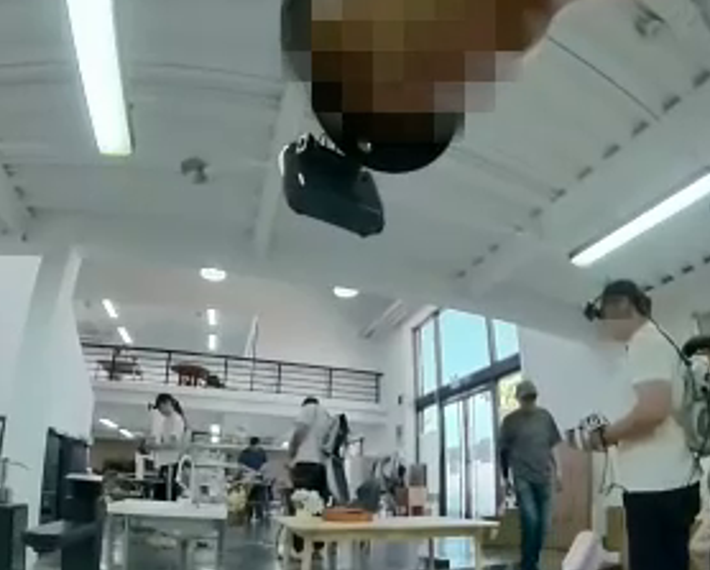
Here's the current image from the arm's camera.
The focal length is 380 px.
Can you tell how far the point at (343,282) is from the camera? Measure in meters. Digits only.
3.129

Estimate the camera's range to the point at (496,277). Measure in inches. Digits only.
126.6

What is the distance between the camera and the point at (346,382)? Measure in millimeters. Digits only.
4103

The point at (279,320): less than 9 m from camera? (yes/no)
Yes

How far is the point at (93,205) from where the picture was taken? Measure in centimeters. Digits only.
255.7

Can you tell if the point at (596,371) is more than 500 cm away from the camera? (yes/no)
No

